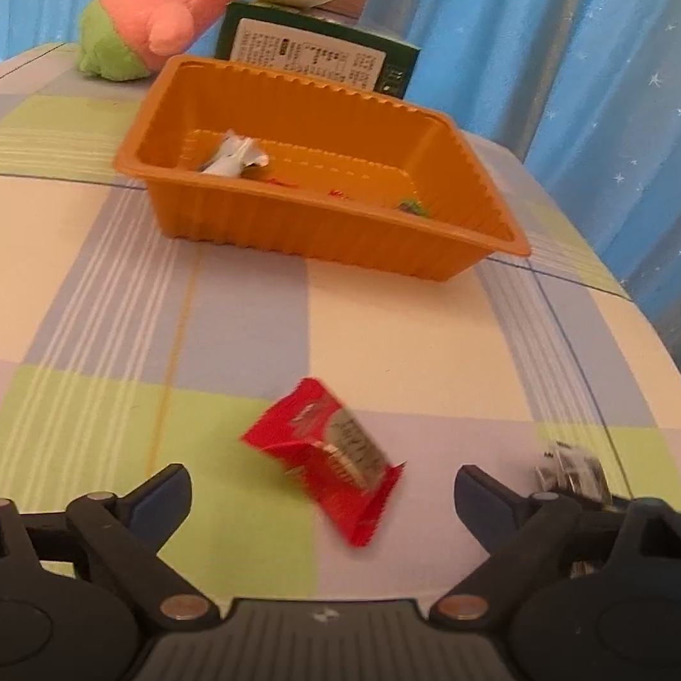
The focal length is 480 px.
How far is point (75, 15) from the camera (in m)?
0.672
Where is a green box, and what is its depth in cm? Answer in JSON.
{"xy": [318, 58], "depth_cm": 41.1}
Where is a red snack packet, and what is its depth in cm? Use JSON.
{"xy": [325, 455], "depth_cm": 18.1}
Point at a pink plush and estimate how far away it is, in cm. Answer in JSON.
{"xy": [146, 17], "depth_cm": 39.1}
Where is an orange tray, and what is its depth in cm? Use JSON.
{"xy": [318, 233], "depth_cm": 29.0}
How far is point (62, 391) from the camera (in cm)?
19.7
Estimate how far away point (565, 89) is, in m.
0.652
